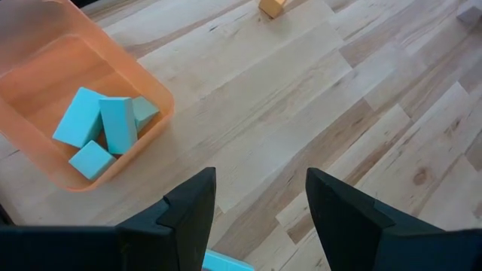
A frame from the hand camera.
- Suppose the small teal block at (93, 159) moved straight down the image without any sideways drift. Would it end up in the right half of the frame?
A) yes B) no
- B)
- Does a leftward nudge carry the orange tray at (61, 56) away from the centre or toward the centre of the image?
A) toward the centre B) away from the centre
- B)
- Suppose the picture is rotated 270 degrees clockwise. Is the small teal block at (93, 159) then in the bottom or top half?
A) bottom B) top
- A)
